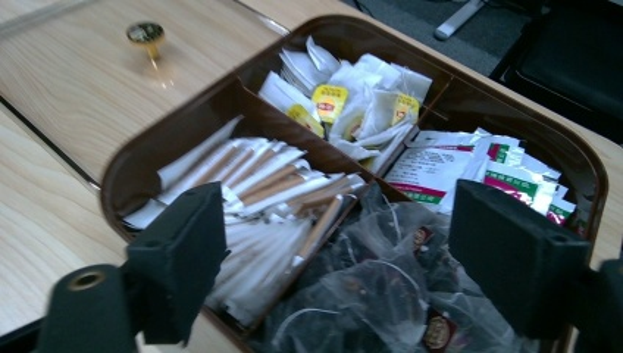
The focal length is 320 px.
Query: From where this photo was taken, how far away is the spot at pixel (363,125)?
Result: about 241 mm
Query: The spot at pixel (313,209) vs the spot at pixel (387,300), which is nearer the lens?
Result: the spot at pixel (387,300)
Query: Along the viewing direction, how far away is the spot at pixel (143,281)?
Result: about 65 mm
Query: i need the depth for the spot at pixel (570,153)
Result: about 244 mm
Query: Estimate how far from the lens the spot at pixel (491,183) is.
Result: about 230 mm
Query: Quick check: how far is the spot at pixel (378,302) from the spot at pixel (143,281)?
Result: about 130 mm
